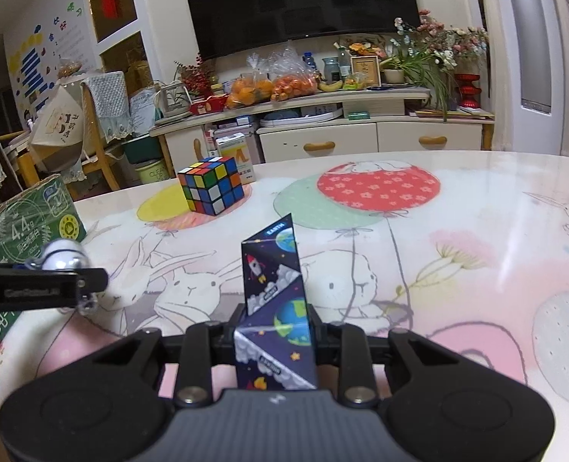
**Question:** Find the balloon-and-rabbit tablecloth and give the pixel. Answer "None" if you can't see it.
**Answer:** x=412, y=252

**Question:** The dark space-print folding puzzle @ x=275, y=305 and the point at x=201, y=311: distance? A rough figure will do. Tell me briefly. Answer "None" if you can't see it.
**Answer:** Looks like 92 millimetres.

